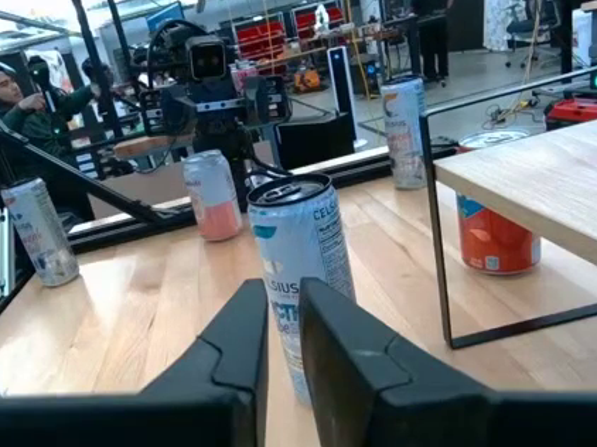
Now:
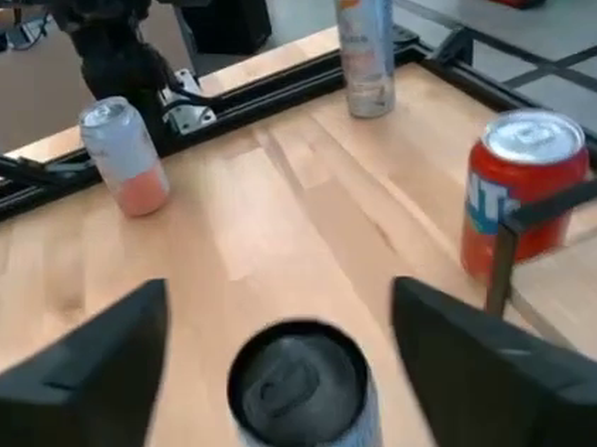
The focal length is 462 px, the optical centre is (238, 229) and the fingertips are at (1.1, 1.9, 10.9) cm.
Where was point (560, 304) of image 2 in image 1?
[467, 168]
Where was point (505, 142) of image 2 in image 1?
[476, 142]
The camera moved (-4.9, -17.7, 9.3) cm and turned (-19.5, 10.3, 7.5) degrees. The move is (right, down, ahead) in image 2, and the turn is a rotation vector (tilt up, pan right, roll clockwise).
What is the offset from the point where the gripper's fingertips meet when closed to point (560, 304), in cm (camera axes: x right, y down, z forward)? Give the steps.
Same point in image 1: (467, 168)
Lens distortion: small
With the camera's turn undone = (467, 168) rotated by (19.5, -10.3, -7.5) degrees = (370, -22)
Disparity in y = -22 − 304 = -326 px
Pixels from centre = -22 − 229 = -251 px
Depth = (focal length × move down − pixels from centre × move ahead) ÷ disparity = (462 × (-17.7) − (-251) × 9.3) ÷ (-326) = (-8177.4 − (-2334.3)) ÷ (-326) = -5843.1 ÷ (-326) = 17.9 cm
Right of the camera ≈ 12.7 cm
Down from the camera ≈ 3.0 cm
Offset = (right, down, depth) − fingertips = (12.7, 3.0, 17.9) − (1.1, 1.9, 10.9) = (11.6, 1.1, 7.0) cm
Is that point where the fingertips would close? no
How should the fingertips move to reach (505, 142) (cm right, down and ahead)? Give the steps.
Same point in image 1: (476, 142)
Lens distortion: small
With the camera's turn undone = (476, 142) rotated by (19.5, -10.3, -7.5) degrees = (379, -54)
Disparity in y = -54 − 142 = -196 px
Pixels from centre = -54 − 229 = -283 px
Depth = (focal length × move down − pixels from centre × move ahead) ÷ disparity = (462 × (-17.7) − (-283) × 9.3) ÷ (-196) = (-8177.4 − (-2631.9)) ÷ (-196) = -5545.5 ÷ (-196) = 28.3 cm
Right of the camera ≈ 16.6 cm
Down from the camera ≈ -5.4 cm
Offset = (right, down, depth) − fingertips = (16.6, -5.4, 28.3) − (1.1, 1.9, 10.9) = (15.5, -7.3, 17.4) cm
Is that point where the fingertips would close? no
